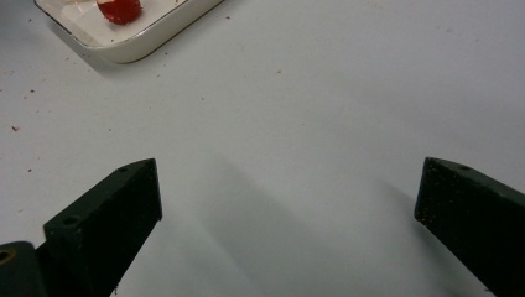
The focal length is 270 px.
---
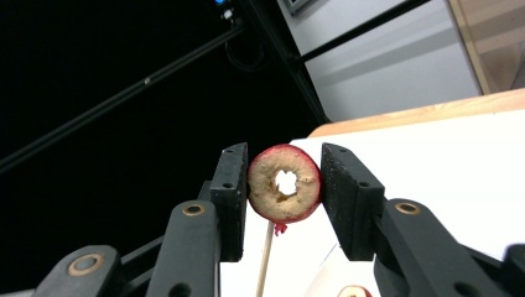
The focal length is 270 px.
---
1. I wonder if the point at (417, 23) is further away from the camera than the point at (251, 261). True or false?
True
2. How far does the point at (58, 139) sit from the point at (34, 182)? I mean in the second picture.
0.203 m
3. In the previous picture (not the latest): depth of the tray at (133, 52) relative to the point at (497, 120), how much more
0.058 m
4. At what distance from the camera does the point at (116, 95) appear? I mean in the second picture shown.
1.249 m
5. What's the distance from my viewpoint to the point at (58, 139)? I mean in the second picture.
1.140 m
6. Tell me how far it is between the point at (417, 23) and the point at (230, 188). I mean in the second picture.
1.571 m
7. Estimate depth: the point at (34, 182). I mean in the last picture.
1.117 m
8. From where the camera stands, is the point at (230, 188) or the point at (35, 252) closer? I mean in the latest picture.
The point at (230, 188)
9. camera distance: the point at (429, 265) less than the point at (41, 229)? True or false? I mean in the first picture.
True
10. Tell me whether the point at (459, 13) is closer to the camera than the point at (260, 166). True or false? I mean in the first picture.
False
